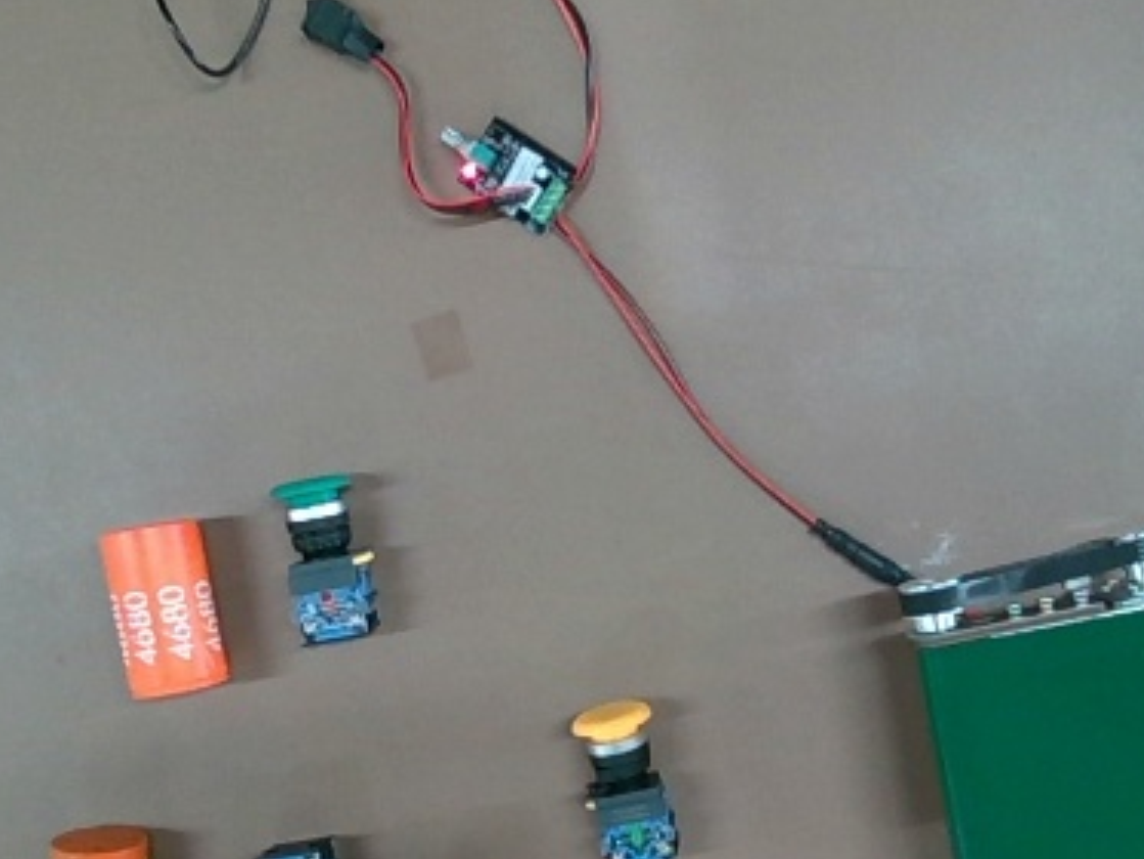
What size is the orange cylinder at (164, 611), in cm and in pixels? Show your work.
Actual size ≈ 7.9 cm
Endpoints: (147, 526), (181, 692)
Apparent size = sqrt((181 - 147)^2 + (692 - 526)^2) = 169 px
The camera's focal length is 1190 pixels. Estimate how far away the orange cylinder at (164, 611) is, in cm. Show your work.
Distance = focal length * actual size / apparent size = 1190 * 7.9 / 169 = 55.6 cm
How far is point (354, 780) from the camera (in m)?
0.603
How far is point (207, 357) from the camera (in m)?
0.585
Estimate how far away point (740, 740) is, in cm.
58.9
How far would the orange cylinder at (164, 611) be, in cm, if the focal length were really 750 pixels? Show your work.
Distance = focal length * actual size / apparent size = 750 * 7.9 / 169 = 35.1 cm
